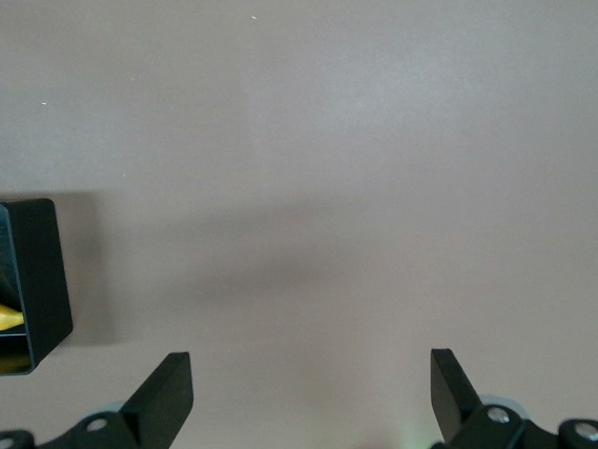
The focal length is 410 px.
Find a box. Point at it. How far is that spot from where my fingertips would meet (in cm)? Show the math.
Where the fingertips would meet: pixel (312, 358), depth ≈ 16.4 cm
Box: pixel (37, 271), depth ≈ 56.7 cm
Ahead = object depth − fingertip depth = 56.7 − 16.4 = 40.3 cm
Right of the fingertips ≈ -41.4 cm
Down from the fingertips ≈ 2.7 cm
Distance = √(ahead² + right² + down²) = √(40.3² + (-41.4)² + 2.7²) = 57.8 cm
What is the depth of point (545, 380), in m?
0.673
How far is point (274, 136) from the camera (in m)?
0.605
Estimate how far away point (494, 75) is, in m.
0.591
